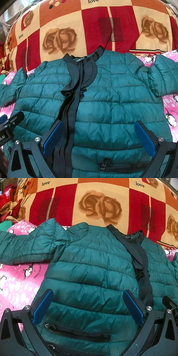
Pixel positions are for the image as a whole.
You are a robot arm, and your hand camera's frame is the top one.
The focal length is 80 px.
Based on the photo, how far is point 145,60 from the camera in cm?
30.1

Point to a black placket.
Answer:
(72, 104)

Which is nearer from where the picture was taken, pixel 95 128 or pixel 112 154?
pixel 112 154

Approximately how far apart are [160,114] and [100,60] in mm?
256

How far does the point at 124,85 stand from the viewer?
204 millimetres

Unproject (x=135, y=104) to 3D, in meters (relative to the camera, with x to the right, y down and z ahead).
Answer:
(0.099, 0.033, 0.161)

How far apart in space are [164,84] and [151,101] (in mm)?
54

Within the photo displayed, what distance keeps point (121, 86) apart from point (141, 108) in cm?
7.7

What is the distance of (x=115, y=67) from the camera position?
261 millimetres

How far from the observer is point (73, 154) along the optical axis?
4.34 inches

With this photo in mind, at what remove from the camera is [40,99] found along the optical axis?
0.673ft

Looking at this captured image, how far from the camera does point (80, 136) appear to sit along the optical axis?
131 millimetres

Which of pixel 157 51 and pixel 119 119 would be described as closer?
pixel 119 119

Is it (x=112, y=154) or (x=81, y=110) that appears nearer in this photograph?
(x=112, y=154)

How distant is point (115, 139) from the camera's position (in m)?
0.12

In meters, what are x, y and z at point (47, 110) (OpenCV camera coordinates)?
(-0.098, 0.048, 0.179)

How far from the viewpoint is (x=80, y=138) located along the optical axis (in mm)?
128

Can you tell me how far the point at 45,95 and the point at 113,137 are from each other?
7.68 inches
